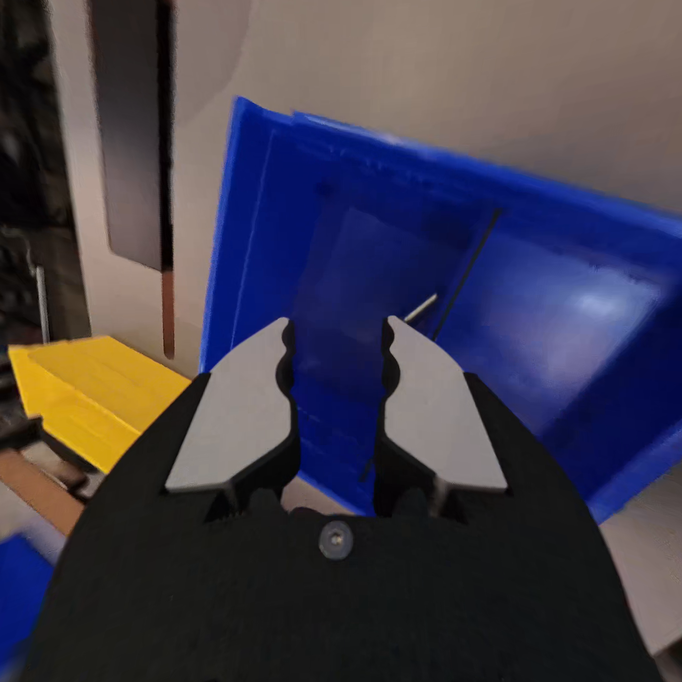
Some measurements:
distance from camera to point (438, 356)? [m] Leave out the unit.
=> 0.100
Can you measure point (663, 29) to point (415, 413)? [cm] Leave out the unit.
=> 24.4
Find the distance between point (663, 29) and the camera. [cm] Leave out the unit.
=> 14.9
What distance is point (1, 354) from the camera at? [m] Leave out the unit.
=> 2.134
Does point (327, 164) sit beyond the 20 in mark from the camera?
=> no
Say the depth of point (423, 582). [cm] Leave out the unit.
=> 4.4
